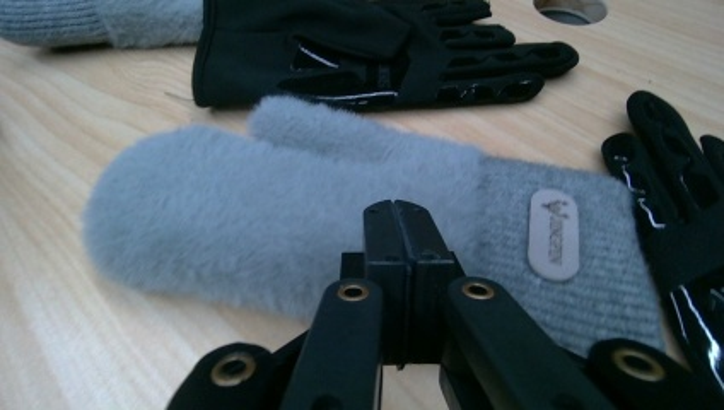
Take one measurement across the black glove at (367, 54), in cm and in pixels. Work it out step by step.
Physical span ~ 21.7 cm
Edge pixels: (197, 54), (576, 54)
Span in pixels = 576 - 197 = 379 px
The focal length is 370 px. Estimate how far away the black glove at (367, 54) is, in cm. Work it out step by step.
Depth = focal length * physical span / span in pixels = 370 * 21.7 / 379 = 21.2 cm
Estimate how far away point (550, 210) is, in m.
0.151
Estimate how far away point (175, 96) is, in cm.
22.0
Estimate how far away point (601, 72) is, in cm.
22.4
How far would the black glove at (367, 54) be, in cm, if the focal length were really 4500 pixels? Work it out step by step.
Depth = focal length * physical span / span in pixels = 4500 * 21.7 / 379 = 257.7 cm
